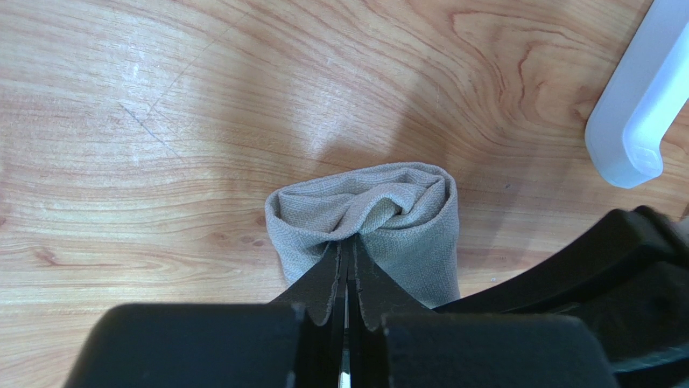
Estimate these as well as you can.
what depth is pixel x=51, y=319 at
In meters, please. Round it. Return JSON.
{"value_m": 0.14}
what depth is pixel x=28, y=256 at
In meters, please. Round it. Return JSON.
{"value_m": 0.13}
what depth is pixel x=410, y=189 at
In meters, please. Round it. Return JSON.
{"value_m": 0.14}
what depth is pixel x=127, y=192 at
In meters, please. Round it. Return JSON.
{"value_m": 0.13}
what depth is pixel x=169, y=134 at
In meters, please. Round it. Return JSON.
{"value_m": 0.12}
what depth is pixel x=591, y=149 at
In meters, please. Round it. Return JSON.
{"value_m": 0.17}
